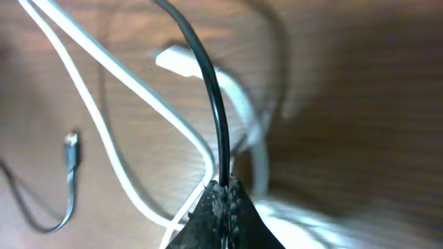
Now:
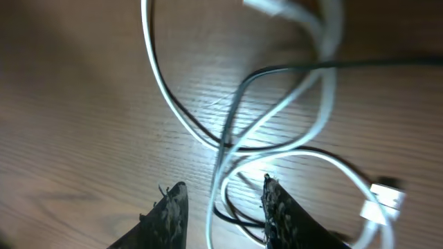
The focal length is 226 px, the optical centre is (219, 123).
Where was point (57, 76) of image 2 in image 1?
[33, 132]
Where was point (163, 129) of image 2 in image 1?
[109, 186]
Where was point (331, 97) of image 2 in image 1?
[258, 151]
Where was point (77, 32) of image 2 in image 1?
[46, 92]
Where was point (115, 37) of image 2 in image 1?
[70, 95]
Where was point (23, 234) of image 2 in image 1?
out of view
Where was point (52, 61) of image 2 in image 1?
[30, 118]
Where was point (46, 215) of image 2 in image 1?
out of view
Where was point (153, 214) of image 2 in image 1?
on the gripper
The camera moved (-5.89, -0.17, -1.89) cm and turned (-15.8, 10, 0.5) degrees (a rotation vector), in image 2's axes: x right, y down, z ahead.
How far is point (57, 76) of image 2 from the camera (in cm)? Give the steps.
Same point in image 1: (33, 132)
Lens distortion: small
Corrected for the turn = (33, 132) rotated by (15.8, -10, -0.5) degrees = (-53, 66)
Disparity in x = -53 - 57 = -110 px
Pixels from centre = -53 - 219 = -272 px
Depth = (focal length * move right - pixels from centre * move ahead) / disparity = (226 * (-5.89) - (-272) * (-1.89)) / (-110) = (-1331.14 - 514.08) / (-110) = -1845.22 / (-110) = 16.8 cm
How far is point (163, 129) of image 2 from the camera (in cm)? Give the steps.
Same point in image 1: (109, 186)
Lens distortion: small
Corrected for the turn = (109, 186) rotated by (15.8, -10, -0.5) degrees = (61, 126)
Disparity in x = 61 - 163 = -102 px
Pixels from centre = 61 - 219 = -158 px
Depth = (focal length * move right - pixels from centre * move ahead) / disparity = (226 * (-5.89) - (-158) * (-1.89)) / (-102) = (-1331.14 - 298.62) / (-102) = -1629.76 / (-102) = 16.0 cm
